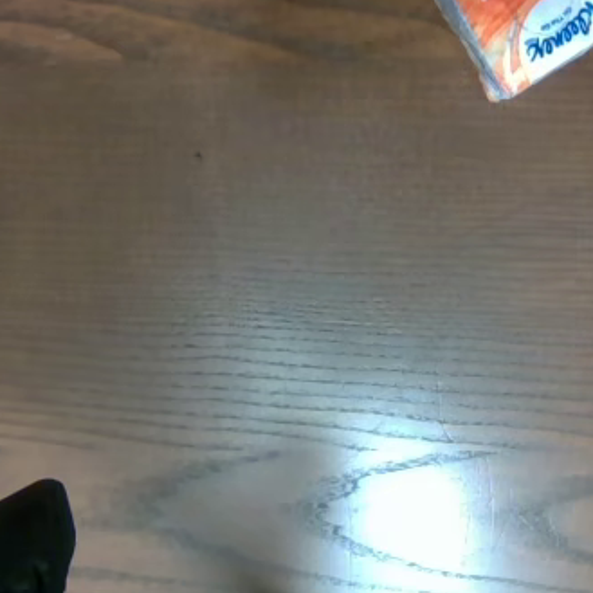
to point at the snack bag @ <527, 26> how must the gripper move in left right and up down
No need to be exact. Answer in a sentence. Answer: The end effector points straight at the snack bag @ <527, 26> after shifting 0.07 m to the right and 0.07 m up.
